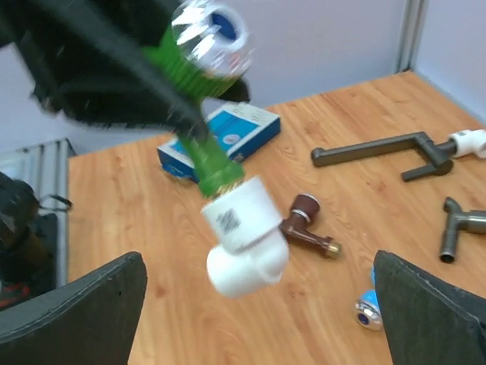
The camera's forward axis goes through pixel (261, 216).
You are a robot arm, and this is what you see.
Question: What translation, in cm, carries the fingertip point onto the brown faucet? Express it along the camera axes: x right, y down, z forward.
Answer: (6.3, -2.7, 37.8)

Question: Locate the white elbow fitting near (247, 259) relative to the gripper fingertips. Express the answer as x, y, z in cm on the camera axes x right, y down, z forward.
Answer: (-0.1, 0.5, 5.7)

